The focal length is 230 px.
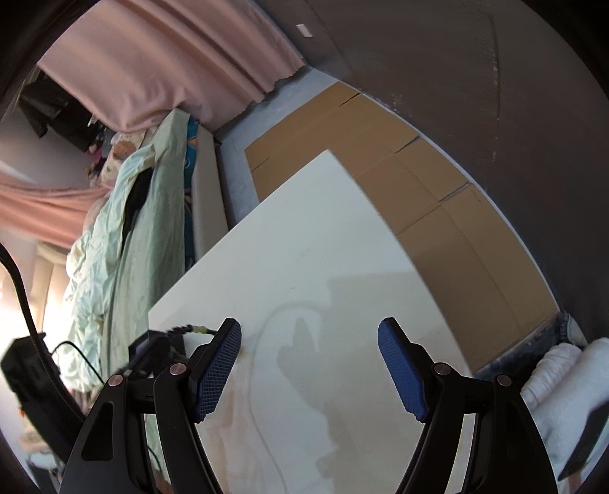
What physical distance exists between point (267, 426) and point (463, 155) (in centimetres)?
75.2

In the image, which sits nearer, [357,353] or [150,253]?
[357,353]

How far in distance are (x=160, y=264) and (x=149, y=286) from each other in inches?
2.79

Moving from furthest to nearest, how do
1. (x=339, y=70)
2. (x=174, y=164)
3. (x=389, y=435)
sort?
(x=339, y=70) → (x=174, y=164) → (x=389, y=435)

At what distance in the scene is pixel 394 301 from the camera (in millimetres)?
169

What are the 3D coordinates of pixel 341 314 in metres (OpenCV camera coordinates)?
(0.028, 0.043, 0.190)

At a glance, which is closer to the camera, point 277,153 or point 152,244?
point 152,244

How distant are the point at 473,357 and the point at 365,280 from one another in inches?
18.83

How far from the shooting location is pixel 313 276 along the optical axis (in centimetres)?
21.5

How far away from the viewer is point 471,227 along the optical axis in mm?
516

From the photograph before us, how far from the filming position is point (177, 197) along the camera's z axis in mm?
686

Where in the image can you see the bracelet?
[190, 330]

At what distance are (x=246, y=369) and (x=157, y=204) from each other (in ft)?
2.01

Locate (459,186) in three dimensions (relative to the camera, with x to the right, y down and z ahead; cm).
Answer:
(44.4, -22.1, 55.8)

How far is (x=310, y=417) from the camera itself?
0.577 feet

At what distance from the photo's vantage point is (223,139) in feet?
4.71

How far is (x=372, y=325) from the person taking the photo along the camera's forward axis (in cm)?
17.3

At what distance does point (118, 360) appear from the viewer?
1.467 ft
